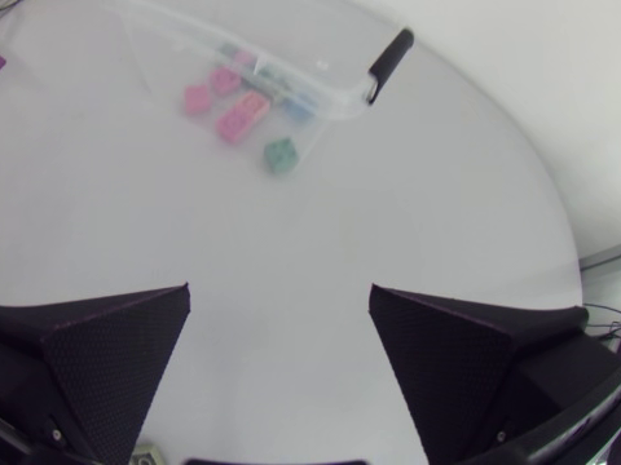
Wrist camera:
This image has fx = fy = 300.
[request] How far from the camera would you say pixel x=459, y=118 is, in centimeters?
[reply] roughly 47.6 cm
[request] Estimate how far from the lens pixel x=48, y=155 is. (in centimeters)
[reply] roughly 26.4 cm
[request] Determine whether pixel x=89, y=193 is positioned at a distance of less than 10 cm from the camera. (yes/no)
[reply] no
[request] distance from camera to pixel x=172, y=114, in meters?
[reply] roughly 0.327 m
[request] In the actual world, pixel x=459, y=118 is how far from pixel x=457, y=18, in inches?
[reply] roughly 9.0 in
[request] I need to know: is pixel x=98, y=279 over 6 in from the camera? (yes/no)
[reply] yes
